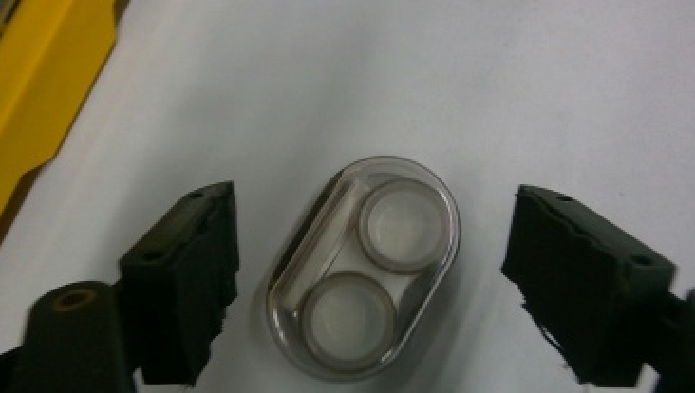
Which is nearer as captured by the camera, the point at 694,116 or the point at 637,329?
the point at 637,329

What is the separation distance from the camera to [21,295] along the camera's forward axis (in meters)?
0.133

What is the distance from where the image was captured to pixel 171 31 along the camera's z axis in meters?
0.145

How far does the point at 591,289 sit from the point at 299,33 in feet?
0.383

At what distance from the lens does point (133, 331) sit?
67mm

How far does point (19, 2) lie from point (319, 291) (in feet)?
0.411

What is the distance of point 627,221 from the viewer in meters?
0.126

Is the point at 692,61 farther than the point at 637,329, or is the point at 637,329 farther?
the point at 692,61

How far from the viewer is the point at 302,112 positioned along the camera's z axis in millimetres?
137

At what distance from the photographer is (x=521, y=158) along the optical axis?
131mm

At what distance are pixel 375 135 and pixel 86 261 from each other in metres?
0.104

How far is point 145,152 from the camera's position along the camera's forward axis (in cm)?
13.8

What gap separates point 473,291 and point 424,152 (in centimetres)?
4.5

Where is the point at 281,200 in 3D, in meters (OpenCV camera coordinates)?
(-0.021, 0.001, 0.133)

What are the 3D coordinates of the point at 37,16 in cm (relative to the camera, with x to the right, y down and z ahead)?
(-9.4, -5.5, 12.1)

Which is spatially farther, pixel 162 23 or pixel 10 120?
pixel 162 23

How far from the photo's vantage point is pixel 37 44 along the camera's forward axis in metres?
0.121

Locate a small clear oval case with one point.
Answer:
(363,270)
